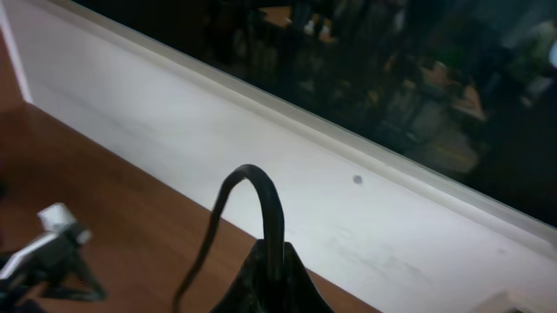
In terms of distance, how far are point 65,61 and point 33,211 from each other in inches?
15.90

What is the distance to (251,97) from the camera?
0.584 meters

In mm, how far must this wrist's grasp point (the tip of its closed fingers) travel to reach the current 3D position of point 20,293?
373

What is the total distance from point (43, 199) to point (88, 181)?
10.7 cm

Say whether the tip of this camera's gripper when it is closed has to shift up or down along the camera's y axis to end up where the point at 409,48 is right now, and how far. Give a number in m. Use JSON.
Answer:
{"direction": "up", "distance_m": 0.214}

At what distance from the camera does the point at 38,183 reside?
733mm

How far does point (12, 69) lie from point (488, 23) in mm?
1203

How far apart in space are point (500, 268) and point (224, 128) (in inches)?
24.11

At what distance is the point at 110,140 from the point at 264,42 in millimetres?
584

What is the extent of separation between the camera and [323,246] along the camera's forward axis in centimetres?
68.9

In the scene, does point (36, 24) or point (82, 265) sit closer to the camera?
point (82, 265)

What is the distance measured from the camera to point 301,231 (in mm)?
696

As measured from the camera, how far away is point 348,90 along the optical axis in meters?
0.547

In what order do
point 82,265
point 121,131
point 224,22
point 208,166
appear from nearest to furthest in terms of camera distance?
1. point 82,265
2. point 224,22
3. point 208,166
4. point 121,131

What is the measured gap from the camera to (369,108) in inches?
21.39

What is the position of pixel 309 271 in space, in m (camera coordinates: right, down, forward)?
(0.088, 0.311, 0.751)

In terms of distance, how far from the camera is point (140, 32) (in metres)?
0.714

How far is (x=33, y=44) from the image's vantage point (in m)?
0.791

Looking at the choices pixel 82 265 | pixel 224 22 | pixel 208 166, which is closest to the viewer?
pixel 82 265

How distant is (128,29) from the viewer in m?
0.664

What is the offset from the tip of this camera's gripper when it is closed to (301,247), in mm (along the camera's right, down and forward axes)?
(65, 201, 628)

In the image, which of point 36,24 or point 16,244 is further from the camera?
point 36,24

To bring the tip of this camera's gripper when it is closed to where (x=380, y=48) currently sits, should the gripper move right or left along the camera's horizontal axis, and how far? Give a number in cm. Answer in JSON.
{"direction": "right", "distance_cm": 18.2}

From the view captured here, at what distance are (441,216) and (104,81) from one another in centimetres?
84.5

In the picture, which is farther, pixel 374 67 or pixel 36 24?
pixel 36 24

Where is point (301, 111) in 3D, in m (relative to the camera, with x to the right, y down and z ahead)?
(0.053, -0.091, 0.589)

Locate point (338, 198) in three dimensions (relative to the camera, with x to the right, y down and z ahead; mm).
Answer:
(133, 92, 599)
